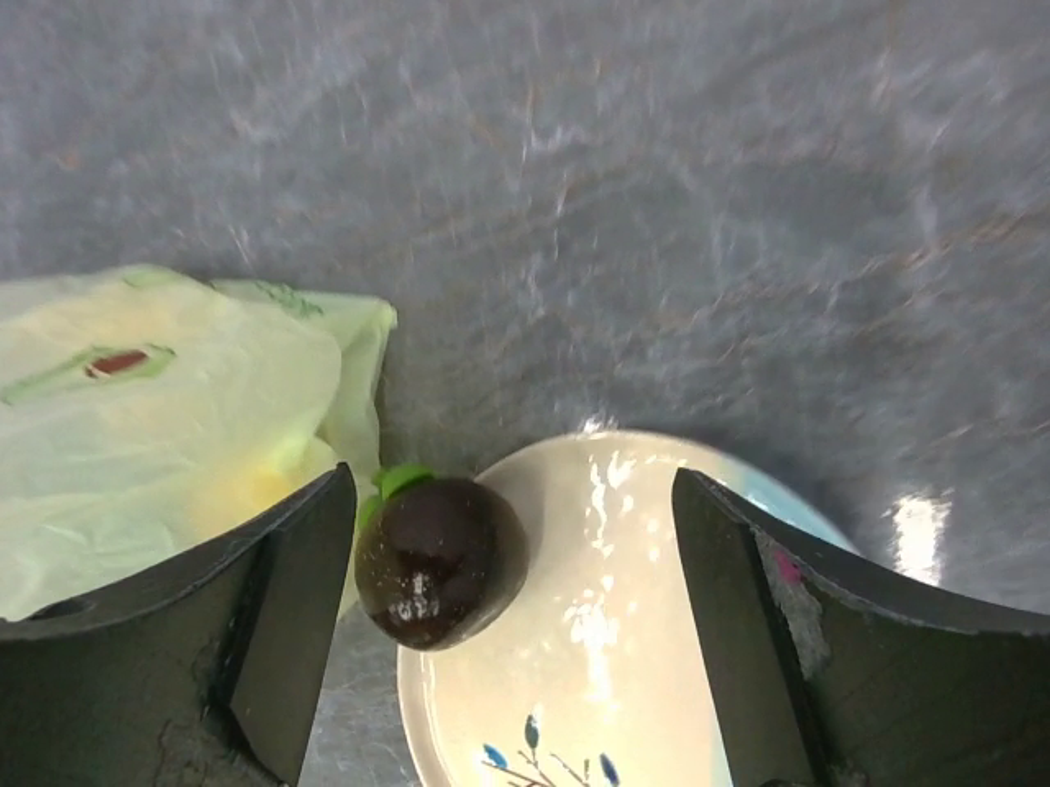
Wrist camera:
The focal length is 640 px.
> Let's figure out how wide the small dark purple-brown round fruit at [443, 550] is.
~0.063 m.
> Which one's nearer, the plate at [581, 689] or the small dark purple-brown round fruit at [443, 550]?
The small dark purple-brown round fruit.
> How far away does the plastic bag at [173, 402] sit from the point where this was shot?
~0.219 m.
